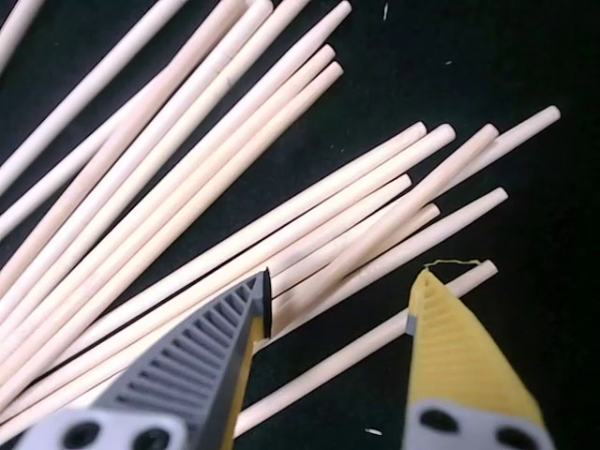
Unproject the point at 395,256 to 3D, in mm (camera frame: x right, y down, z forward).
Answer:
(32, 11, 131)

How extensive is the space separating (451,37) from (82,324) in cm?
14.9

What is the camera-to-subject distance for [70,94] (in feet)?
0.46

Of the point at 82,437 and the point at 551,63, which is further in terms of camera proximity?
the point at 551,63

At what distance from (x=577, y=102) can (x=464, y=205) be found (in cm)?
4.4

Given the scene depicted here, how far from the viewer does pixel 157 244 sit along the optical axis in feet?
0.46

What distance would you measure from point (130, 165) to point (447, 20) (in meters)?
0.11

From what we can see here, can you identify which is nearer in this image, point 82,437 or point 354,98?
point 82,437

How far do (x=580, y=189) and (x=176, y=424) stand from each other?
0.12 metres

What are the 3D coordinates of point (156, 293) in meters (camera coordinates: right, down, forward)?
(-0.044, 0.025, 0.141)

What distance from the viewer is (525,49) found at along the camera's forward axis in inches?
4.96

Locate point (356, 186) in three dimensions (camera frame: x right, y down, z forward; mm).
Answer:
(21, -10, 132)

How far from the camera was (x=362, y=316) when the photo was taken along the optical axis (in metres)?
0.13

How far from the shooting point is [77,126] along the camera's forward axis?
0.14 m

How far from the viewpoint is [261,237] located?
13.6 centimetres

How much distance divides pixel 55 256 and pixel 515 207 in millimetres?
148

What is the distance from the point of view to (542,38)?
0.412 feet

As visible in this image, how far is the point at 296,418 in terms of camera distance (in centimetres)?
13.7

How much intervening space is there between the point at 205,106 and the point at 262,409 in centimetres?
9.9

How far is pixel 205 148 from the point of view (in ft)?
0.45

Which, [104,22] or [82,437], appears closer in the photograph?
[82,437]
